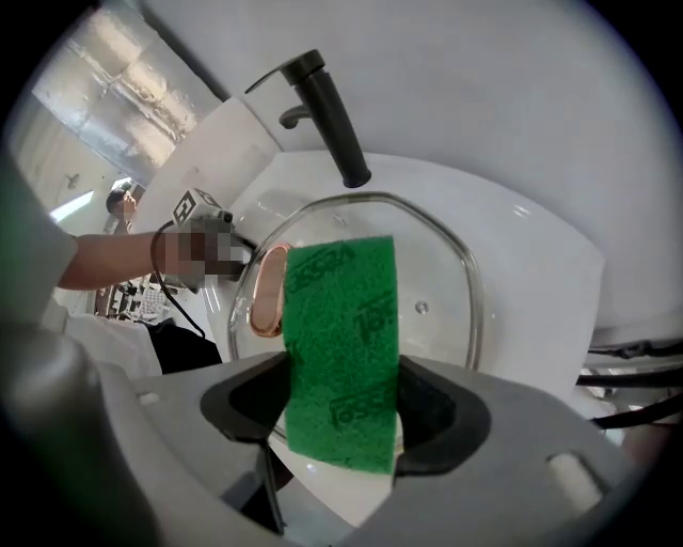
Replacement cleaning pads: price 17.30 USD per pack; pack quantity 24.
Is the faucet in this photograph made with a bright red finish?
No, it is black.
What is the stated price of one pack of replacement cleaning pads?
The stated price is 17.30 USD per pack.
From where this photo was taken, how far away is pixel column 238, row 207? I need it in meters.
0.392
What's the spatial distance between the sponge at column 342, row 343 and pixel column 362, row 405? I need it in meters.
0.038
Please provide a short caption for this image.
Gripper holding a green scouring pad over a sink
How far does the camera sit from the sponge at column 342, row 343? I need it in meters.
0.084
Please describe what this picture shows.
A gripper holds a green scouring pad above a glass lid resting in a white sink, with a black faucet behind it and a person's arm reaching in at the left.
